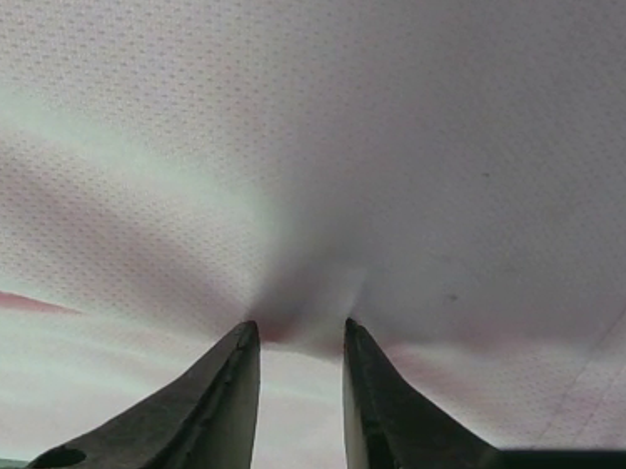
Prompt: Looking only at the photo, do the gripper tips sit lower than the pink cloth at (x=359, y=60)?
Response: Yes.

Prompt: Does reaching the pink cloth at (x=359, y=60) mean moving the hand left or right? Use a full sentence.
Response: Relative to my fingers, the pink cloth at (x=359, y=60) is on my right.

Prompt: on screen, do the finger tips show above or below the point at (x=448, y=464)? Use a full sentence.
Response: In the picture, the finger tips are above the point at (x=448, y=464).

